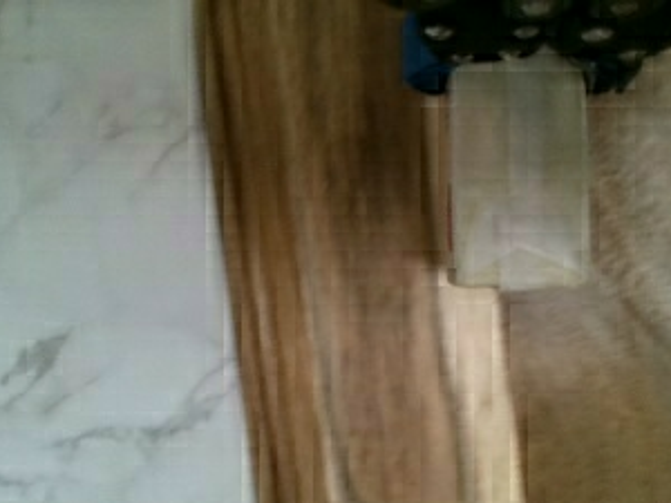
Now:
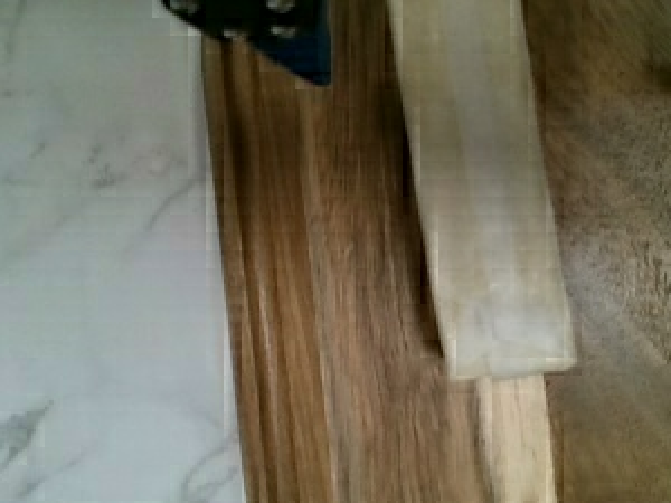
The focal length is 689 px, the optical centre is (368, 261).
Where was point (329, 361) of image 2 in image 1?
[310, 283]
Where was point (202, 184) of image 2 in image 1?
[198, 132]
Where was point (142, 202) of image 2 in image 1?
[146, 150]
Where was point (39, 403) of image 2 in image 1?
[61, 330]
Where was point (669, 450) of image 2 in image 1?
[606, 354]
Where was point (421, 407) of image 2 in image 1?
[390, 322]
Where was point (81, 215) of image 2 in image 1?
[94, 163]
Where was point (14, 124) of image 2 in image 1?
[34, 84]
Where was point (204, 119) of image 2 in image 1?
[199, 74]
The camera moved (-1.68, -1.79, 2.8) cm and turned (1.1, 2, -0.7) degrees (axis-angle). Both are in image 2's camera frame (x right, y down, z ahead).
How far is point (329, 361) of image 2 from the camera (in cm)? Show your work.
Same point in image 1: (310, 283)
Lens distortion: small
Corrected for the turn = (310, 283) rotated by (-1.1, -2, 0.7) degrees = (285, 295)
Disparity in y = 295 - 361 = -66 px
Pixels from centre = 295 - 261 = 34 px
Depth = (focal length * move down - pixels from centre * move ahead) / disparity = (689 * (-1.79) - 34 * 2.8) / (-66) = (-1233.31 - 95.2) / (-66) = -1328.51 / (-66) = 20.1 cm
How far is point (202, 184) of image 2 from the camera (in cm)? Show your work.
Same point in image 1: (198, 132)
Lens distortion: small
Corrected for the turn = (198, 132) rotated by (-1.1, -2, 0.7) degrees = (174, 142)
Disparity in y = 142 - 184 = -42 px
Pixels from centre = 142 - 261 = -119 px
Depth = (focal length * move down - pixels from centre * move ahead) / disparity = (689 * (-1.79) - (-119) * 2.8) / (-42) = (-1233.31 - (-333.2)) / (-42) = -900.11 / (-42) = 21.4 cm
